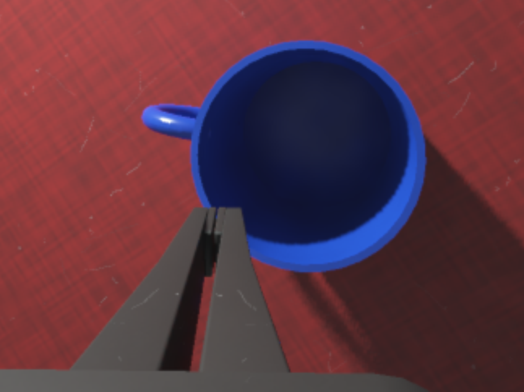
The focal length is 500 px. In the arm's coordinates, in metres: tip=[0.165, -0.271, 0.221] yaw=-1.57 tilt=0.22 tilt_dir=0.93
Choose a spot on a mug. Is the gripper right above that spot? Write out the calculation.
Mug: pixel (306, 153)
Where the gripper would land: (275, 161)
Error right in the picture ~ 0.017 m
Error up in the picture ~ 0.005 m
Picture right, in the arm's axes = (cos(yaw), sin(yaw)) = (cos(-1.57), sin(-1.57)) = (0.001, -1.000)
Picture up, in the arm's axes = (-sin(yaw), cos(yaw)) = (1.000, 0.001)
Move = error right * picture right + error up * picture up = 0.017 * (0.001, -1.000) + 0.005 * (1.000, 0.001) = (0.005, -0.017) m
Target = tip + move = (0.165, -0.271) + (0.005, -0.017) = (0.170, -0.288) m
Length of the move = sqrt(0.005**2 + (-0.017)**2) = 0.018 m
Lined up (within 0.02 m)? 0.018 < 0.02, so yes
